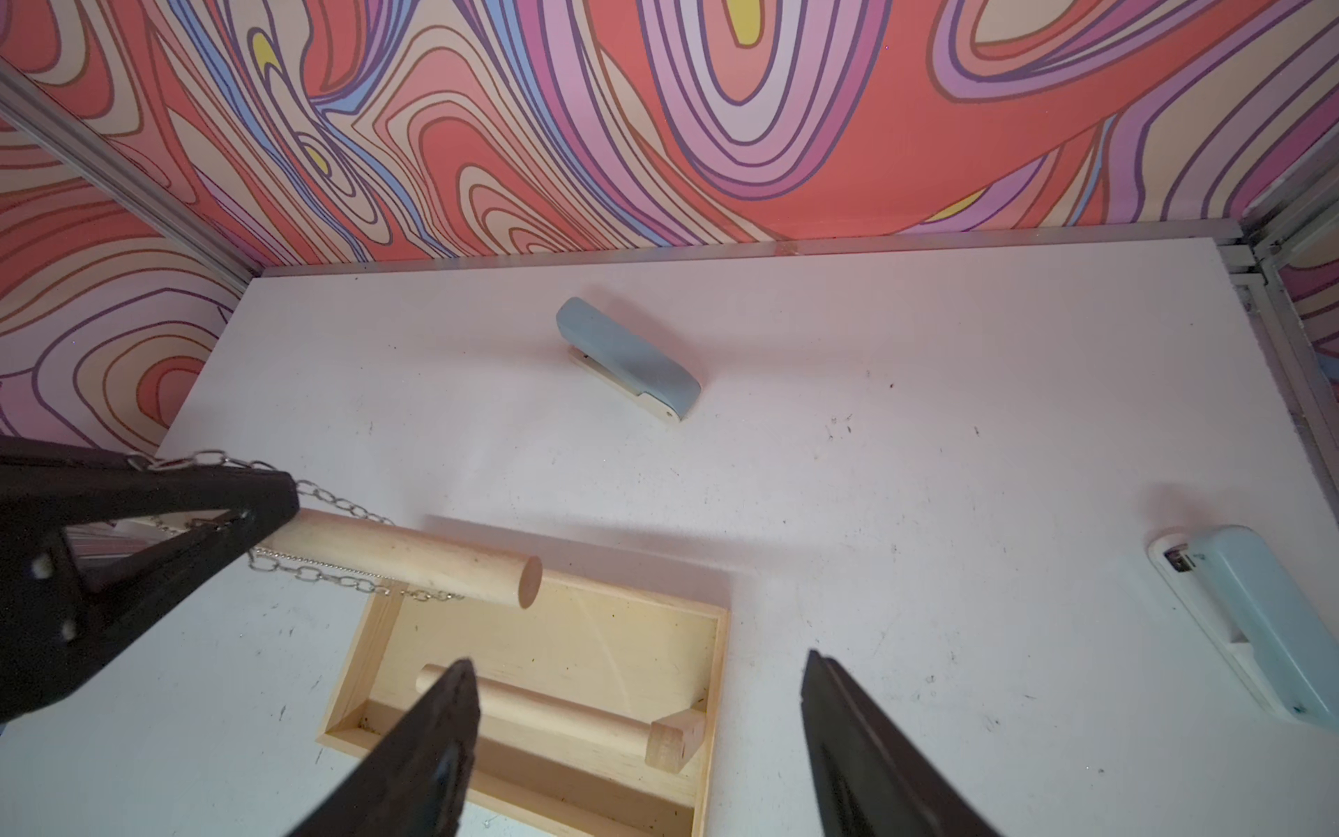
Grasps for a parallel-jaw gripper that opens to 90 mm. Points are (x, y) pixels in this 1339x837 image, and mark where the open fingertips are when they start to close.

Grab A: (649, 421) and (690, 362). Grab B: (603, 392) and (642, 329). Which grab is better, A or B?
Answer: B

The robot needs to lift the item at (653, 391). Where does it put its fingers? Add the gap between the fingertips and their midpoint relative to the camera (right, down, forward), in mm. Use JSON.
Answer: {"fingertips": [[603, 389], [644, 333]], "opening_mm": 67, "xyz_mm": [-22, -52, 455]}

